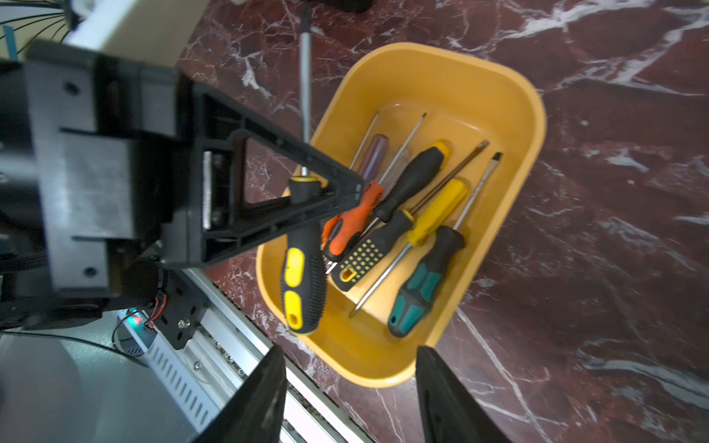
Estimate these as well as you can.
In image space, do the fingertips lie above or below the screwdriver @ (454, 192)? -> In the picture, the fingertips are below the screwdriver @ (454, 192).
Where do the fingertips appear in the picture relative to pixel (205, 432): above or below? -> In the picture, the fingertips are above pixel (205, 432).
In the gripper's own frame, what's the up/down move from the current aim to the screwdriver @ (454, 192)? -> You need 8 millimetres up.
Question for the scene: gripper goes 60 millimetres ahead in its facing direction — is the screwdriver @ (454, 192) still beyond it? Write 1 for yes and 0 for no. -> 1
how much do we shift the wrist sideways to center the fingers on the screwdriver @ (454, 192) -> 93 millimetres to the right, approximately.
